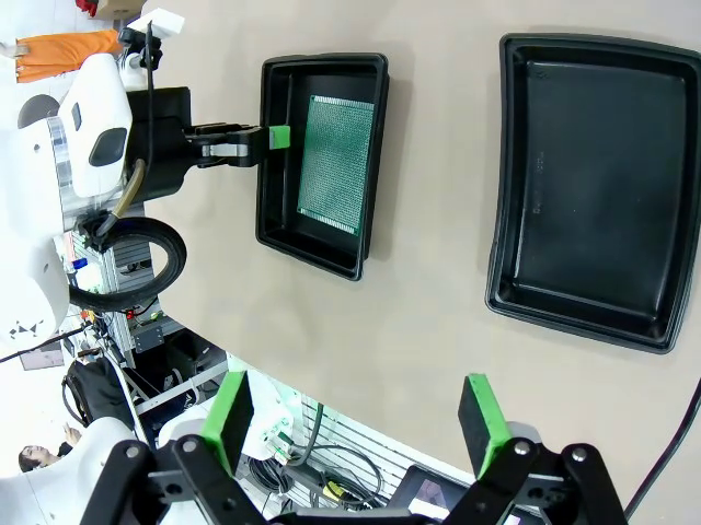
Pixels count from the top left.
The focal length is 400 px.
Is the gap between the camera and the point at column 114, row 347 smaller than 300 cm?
Yes.
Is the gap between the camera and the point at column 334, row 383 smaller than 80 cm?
Yes.
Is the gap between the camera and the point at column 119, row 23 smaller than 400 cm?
Yes.
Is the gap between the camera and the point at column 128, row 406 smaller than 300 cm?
Yes.
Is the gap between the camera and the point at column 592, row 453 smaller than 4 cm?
No.
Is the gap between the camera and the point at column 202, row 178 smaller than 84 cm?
Yes.
